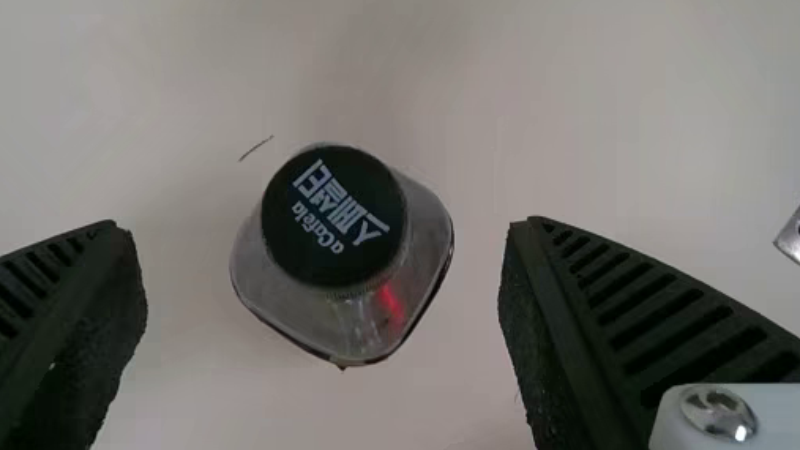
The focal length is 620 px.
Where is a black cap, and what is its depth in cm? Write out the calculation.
Location: (333, 206)
Opposite edges: (262, 217), (404, 217)
Span in the image = 404 - 262 = 142 px
Real span: about 3.5 cm
Depth = focal length * real span / span in the image = 620 * 3.5 / 142 = 15.3 cm
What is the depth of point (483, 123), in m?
0.340
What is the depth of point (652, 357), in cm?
8.2
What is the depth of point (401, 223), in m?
0.152
